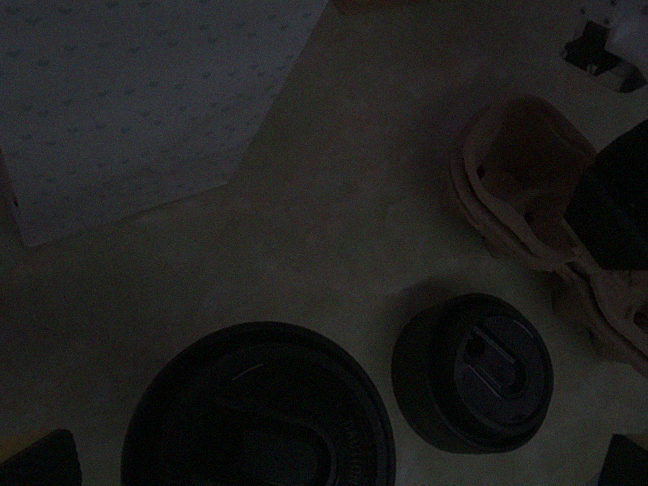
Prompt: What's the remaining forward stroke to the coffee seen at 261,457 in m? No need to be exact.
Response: 0.04 m.

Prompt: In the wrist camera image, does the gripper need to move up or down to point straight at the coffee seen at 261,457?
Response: Down.

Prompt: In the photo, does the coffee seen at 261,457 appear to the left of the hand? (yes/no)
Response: Yes.

